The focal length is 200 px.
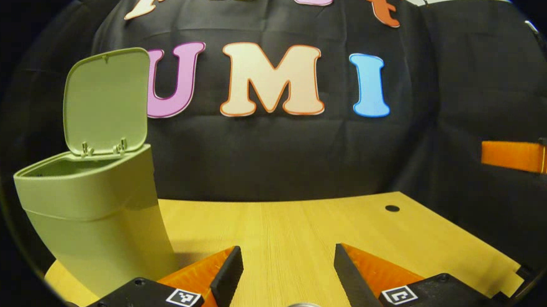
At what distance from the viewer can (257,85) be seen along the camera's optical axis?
596mm

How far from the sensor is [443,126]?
565 mm

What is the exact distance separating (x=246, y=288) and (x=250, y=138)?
0.49 m

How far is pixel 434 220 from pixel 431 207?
244 mm

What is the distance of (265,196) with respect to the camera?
698 millimetres

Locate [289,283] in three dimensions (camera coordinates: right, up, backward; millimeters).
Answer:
(24, -261, -281)

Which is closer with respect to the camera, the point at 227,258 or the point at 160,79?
the point at 227,258

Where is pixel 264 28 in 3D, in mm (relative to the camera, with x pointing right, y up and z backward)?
(-42, 497, -563)

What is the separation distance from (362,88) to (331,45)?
0.693 ft

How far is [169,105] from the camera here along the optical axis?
0.59 m

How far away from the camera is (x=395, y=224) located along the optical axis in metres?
0.44

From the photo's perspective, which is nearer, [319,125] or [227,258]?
[227,258]

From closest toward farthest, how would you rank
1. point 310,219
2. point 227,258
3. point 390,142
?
point 227,258 < point 310,219 < point 390,142

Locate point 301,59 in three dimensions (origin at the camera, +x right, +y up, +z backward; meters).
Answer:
(0.087, 0.359, -0.590)

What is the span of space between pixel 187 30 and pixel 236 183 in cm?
65.7

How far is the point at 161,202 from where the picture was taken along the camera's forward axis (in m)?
0.60

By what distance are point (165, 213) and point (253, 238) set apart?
299mm

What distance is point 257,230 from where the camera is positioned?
473 millimetres

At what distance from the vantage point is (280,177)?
0.68m

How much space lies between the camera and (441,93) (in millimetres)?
572

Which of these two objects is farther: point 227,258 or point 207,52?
point 207,52

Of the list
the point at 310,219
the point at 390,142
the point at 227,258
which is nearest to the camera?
the point at 227,258

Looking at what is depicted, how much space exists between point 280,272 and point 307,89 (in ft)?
1.92
